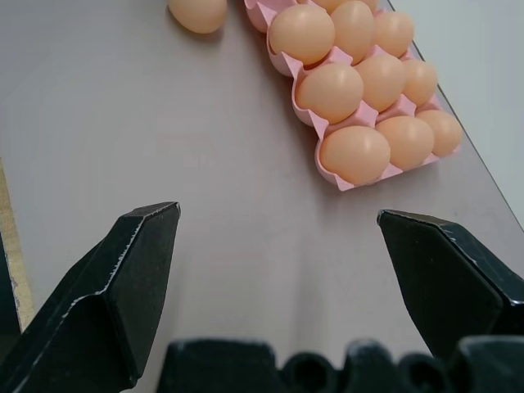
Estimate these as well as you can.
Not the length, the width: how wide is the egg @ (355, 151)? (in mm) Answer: 42 mm
